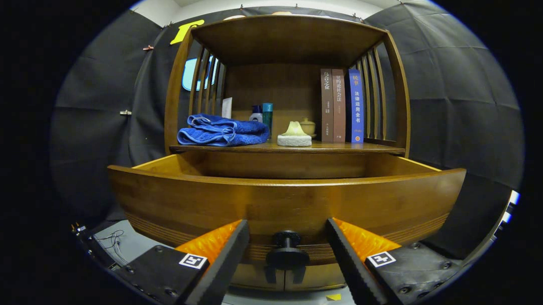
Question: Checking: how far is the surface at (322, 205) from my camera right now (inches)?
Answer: Approx. 5.3 inches

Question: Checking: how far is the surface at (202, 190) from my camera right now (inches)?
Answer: Approx. 5.5 inches

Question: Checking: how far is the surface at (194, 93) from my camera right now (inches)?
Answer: Approx. 16.0 inches

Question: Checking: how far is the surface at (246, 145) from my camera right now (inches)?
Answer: Approx. 13.9 inches

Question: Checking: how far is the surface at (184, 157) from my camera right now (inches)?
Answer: Approx. 13.1 inches

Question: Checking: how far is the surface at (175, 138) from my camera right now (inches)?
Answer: Approx. 13.1 inches

